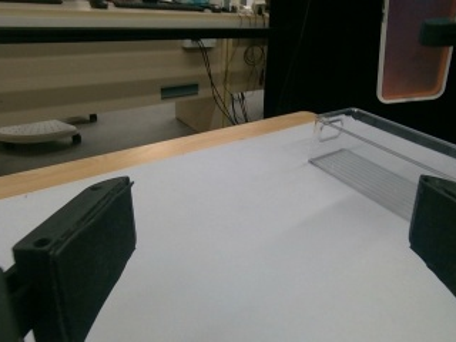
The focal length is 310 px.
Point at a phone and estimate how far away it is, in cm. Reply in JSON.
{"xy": [412, 63], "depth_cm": 35.1}
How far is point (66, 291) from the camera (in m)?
0.061
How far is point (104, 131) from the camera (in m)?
1.940
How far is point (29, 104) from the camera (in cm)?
121.0
